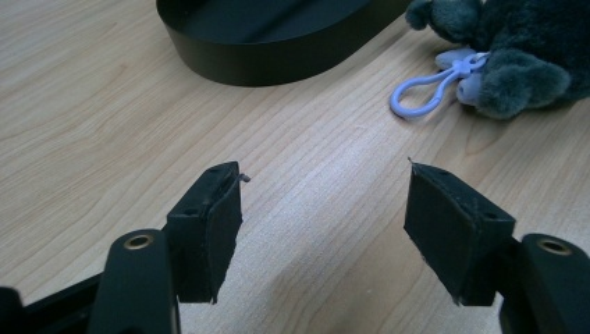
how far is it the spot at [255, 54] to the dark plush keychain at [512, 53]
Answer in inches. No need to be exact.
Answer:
Approx. 5 inches.
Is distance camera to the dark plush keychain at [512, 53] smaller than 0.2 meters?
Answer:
Yep.
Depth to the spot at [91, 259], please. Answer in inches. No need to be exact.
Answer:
Approx. 6 inches.
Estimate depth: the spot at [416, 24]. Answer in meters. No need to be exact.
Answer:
Approx. 0.18 meters.
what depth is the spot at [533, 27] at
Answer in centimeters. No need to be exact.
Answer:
Approx. 13 centimeters.
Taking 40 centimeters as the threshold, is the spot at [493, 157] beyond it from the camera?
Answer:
Nope.
